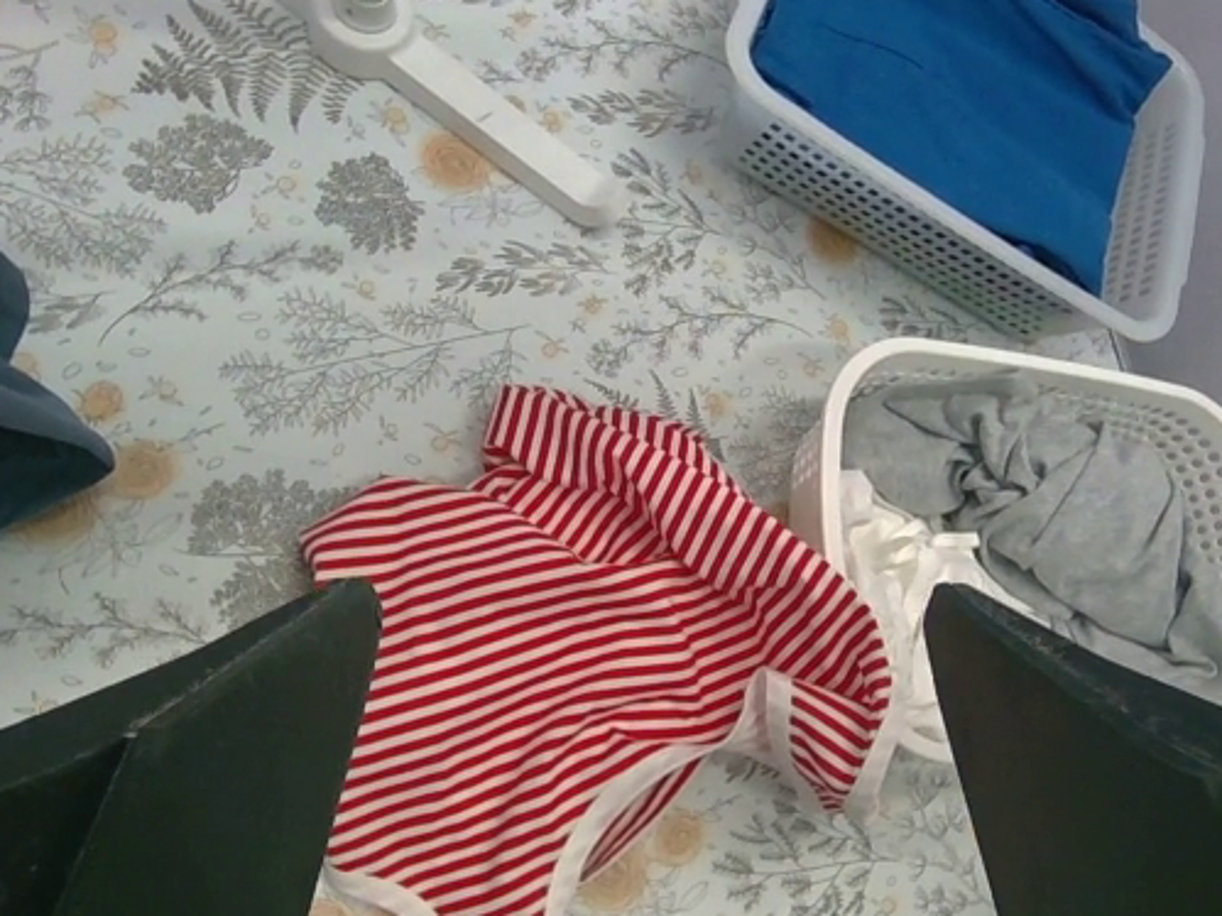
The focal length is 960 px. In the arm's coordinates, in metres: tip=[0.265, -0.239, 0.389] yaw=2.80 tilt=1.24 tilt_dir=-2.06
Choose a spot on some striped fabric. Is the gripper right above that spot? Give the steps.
Striped fabric: pixel (606, 620)
Going straight down, the gripper lands at: (342, 748)
Gap right in the picture ≈ 0.109 m
Gap up in the picture ≈ 0.062 m
Picture right, in the arm's axes = (cos(yaw), sin(yaw)) = (cos(2.80), sin(2.80)) = (-0.942, 0.335)
Picture up, in the arm's axes = (-sin(yaw), cos(yaw)) = (-0.335, -0.942)
Move = gap right · picture right + gap up · picture up = 0.109 · (-0.942, 0.335) + 0.062 · (-0.335, -0.942) = (-0.123, -0.022) m
Target = tip + move = (0.265, -0.239) + (-0.123, -0.022) = (0.142, -0.261) m
Length of the move = √((-0.123)² + (-0.022)²) = 0.125 m
Lined up (within 0.02 m)? 0.125 ≥ 0.02, so no
